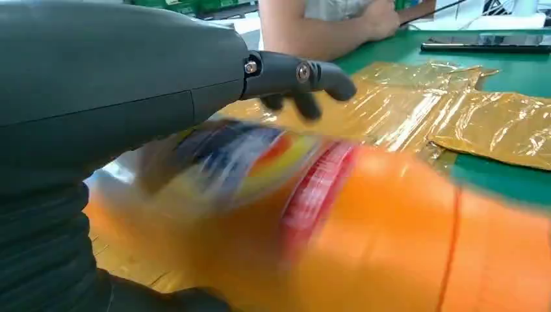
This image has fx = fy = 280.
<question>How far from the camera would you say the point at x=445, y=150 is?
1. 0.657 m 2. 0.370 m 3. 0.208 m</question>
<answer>3.</answer>
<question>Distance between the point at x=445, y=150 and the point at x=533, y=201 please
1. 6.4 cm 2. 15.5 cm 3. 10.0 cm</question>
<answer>1.</answer>
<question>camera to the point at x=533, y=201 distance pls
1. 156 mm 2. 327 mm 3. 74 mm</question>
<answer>1.</answer>
